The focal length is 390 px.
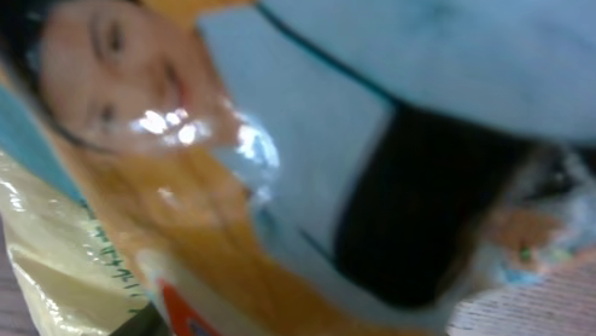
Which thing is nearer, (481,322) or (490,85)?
(490,85)

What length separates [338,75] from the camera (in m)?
0.079

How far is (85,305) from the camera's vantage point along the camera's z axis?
99 mm

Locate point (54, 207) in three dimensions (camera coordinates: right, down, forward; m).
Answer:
(-0.058, 0.009, 0.089)

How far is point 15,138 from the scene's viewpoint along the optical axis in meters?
0.081

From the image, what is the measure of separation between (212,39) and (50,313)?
84mm

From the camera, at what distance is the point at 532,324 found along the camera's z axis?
128 mm

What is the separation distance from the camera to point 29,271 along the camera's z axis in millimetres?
95

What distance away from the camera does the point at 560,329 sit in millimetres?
130

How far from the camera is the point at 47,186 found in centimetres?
8.7

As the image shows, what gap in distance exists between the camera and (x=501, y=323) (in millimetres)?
126

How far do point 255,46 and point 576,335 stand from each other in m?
0.140

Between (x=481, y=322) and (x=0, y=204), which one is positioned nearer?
(x=0, y=204)

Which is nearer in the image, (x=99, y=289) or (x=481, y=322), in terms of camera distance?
(x=99, y=289)

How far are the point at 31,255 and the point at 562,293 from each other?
150mm

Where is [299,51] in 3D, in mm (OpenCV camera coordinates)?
(0, -22, 76)

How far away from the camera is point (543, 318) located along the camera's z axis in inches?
4.98

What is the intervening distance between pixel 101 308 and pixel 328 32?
0.089 m

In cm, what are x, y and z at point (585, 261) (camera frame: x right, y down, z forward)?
(8.2, 2.7, 11.4)

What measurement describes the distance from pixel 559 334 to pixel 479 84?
0.098m
